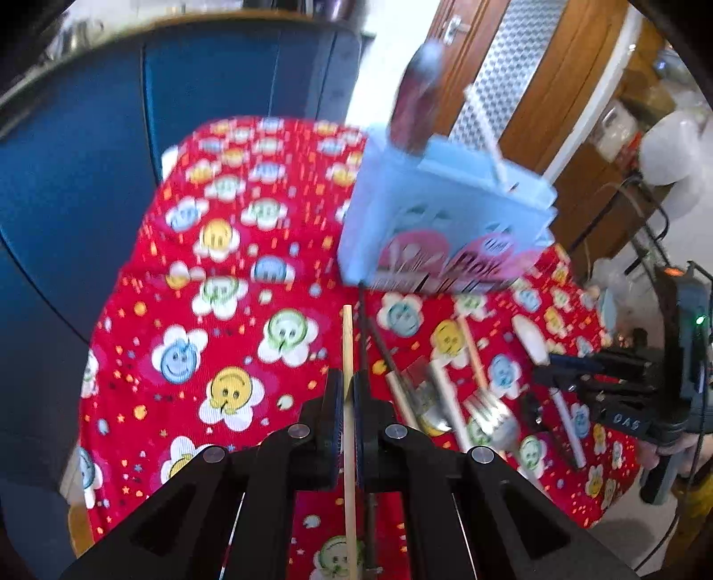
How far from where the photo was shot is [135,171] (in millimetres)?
410

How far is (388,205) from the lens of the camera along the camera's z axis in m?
0.16

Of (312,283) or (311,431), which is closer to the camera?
(311,431)

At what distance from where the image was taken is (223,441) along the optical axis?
13.1 centimetres

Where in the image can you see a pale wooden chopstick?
(348,330)

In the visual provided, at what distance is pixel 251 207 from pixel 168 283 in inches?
4.06

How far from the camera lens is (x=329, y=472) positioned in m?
0.07

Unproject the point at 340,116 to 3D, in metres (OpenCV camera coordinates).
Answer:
(-0.057, -1.053, 1.271)

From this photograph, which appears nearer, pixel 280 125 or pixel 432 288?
pixel 432 288

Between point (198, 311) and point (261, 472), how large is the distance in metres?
0.14

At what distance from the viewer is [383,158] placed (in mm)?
137

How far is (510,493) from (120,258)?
29.79 inches

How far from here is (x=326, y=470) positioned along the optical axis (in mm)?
69

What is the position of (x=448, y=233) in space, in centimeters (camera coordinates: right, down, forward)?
(6.6, -4.9, 17.3)

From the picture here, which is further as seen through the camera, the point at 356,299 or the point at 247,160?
the point at 247,160

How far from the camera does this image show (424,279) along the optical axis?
0.21 metres

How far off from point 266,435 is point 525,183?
30.1 cm

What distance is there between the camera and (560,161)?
1.01m
